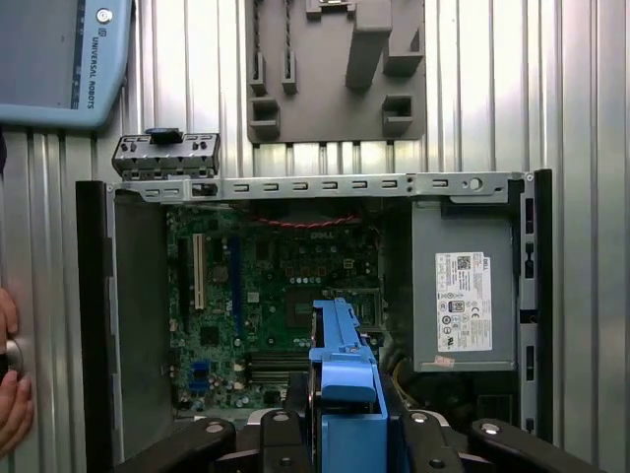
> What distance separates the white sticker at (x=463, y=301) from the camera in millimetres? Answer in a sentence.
It's 302 millimetres away.
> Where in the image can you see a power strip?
This photo doesn't show any power strip.
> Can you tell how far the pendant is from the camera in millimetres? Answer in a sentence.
Its depth is about 434 millimetres.
